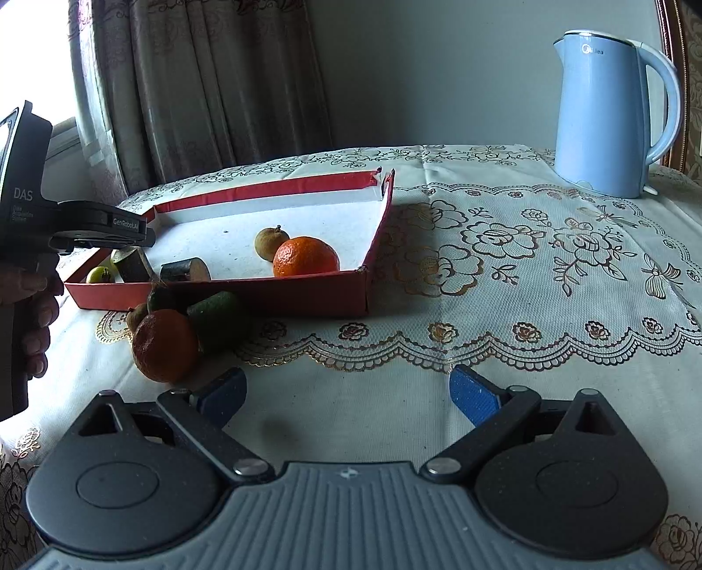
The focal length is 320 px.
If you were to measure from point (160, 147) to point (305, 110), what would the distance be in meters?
0.66

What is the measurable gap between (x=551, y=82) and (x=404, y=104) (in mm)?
515

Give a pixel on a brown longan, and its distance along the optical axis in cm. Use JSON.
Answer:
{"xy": [269, 242], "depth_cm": 25.8}

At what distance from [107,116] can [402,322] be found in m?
0.85

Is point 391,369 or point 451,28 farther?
point 451,28

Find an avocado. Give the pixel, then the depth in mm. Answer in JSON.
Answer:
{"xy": [220, 318], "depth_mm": 182}

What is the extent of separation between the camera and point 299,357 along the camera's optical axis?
7.17 inches

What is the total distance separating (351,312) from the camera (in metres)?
0.20

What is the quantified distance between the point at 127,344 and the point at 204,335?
3.68 inches

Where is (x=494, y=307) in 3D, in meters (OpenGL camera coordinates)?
(0.091, -0.010, -0.190)

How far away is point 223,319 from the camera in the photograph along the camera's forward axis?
183 mm

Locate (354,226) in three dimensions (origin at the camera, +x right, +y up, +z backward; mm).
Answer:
(6, 61, -300)

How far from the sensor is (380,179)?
1.073ft

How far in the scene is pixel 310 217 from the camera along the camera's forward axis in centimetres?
33.0

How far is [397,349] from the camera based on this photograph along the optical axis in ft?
0.58

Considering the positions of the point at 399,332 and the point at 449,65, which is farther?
the point at 449,65

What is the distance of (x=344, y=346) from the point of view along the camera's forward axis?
18.3 centimetres

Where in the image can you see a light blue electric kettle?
(610, 114)

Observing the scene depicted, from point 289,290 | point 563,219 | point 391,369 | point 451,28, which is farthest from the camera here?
point 451,28

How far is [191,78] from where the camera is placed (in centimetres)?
70.1

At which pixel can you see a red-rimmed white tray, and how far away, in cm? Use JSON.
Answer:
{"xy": [263, 294], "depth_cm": 19.5}
